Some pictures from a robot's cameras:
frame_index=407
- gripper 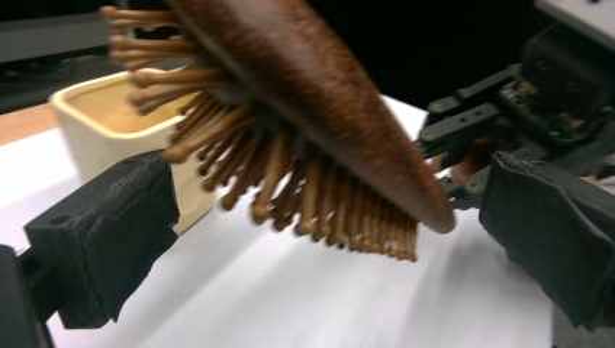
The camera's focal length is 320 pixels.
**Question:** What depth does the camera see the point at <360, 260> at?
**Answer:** roughly 27.2cm

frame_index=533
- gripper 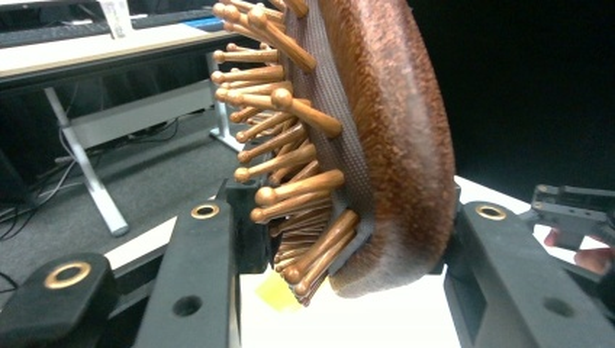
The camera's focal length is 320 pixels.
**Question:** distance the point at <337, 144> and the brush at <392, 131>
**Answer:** roughly 1.9cm

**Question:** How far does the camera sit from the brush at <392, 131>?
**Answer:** roughly 6.2cm

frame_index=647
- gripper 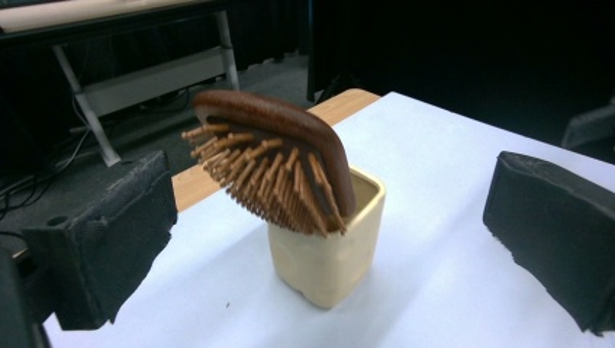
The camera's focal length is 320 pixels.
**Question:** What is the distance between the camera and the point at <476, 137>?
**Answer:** roughly 50.5cm

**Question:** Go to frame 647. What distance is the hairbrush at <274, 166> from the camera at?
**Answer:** roughly 16.2cm

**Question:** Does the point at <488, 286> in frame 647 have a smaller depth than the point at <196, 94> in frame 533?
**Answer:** yes

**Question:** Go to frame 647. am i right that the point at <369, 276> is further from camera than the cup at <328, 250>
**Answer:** yes

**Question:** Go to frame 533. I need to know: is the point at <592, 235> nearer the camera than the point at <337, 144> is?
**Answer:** no

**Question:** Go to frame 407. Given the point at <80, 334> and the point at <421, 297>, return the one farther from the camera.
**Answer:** the point at <421, 297>

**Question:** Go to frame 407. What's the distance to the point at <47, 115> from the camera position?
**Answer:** roughly 39.1cm

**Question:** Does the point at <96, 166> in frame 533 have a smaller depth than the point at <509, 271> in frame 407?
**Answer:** no

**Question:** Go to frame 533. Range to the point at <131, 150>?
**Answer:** roughly 191.8cm

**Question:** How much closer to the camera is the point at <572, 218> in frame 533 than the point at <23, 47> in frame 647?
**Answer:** 50.1cm

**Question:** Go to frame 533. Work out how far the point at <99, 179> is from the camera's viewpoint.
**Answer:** roughly 166.4cm

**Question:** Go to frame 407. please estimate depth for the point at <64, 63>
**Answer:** roughly 181.5cm

